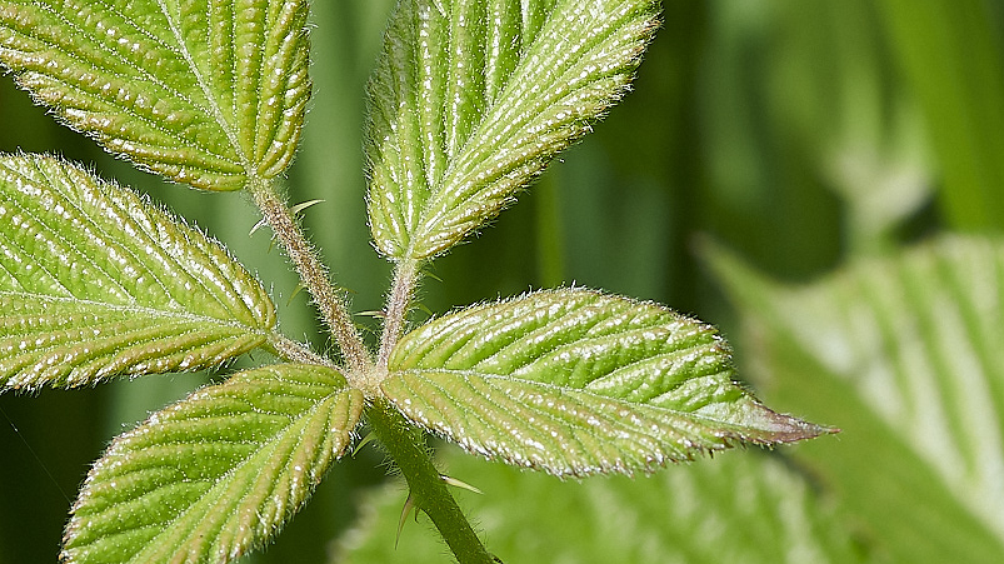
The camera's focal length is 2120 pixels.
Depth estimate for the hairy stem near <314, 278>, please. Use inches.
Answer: 7.0
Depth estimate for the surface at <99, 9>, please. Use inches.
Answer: 7.3
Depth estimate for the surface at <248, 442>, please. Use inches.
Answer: 6.6
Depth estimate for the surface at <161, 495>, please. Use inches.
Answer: 6.5
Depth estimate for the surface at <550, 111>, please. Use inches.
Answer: 7.0
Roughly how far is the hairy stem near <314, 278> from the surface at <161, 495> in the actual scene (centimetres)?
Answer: 2.4
